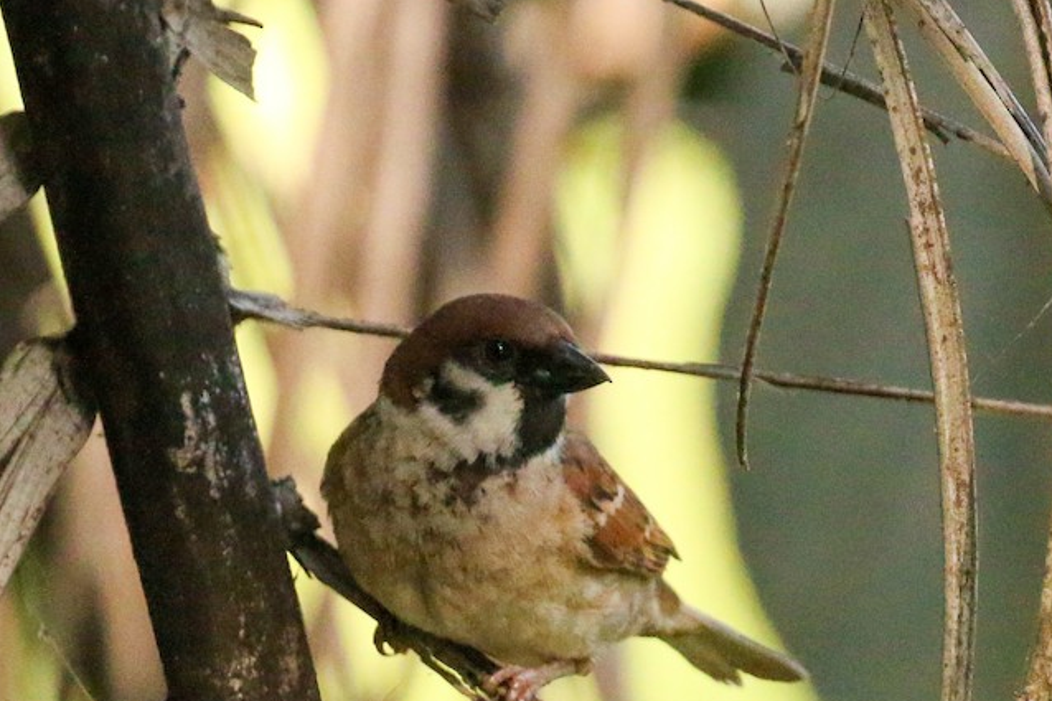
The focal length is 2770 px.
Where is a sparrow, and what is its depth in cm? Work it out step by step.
Location: (508, 510)
Endpoints: (386, 365), (723, 682)
Span in the image = sqrt((723 - 386)^2 + (682 - 365)^2) = 463 px
Actual span ≈ 7.2 cm
Distance = focal length * actual span / span in the image = 2770 * 7.2 / 463 = 43.1 cm
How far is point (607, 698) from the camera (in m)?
0.461
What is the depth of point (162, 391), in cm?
27.1
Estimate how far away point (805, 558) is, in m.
0.482
